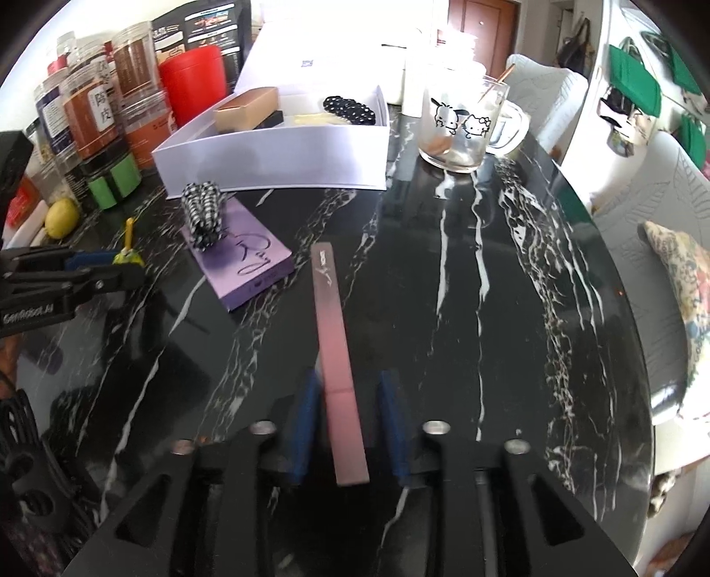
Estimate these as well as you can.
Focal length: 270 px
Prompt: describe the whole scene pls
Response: A gripper is over a dark, white-veined table with a long pinkish strip lying between its jaws. Behind it are a purple box, an open white box with small items, a glass mug and a cluster of jars, with another gripper arm at the left edge. Light grey chairs and a doorway are visible in the background.

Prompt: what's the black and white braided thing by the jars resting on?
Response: the purple box

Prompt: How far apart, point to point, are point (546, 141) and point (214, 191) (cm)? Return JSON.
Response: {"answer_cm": 64.4}

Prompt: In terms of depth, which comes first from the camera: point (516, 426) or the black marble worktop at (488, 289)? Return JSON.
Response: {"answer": "point (516, 426)"}

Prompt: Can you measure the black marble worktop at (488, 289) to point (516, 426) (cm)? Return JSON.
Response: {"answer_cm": 8.9}

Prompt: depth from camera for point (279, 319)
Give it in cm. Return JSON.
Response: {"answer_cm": 14.9}

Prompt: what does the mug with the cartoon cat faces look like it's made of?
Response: It looks like clear glass.

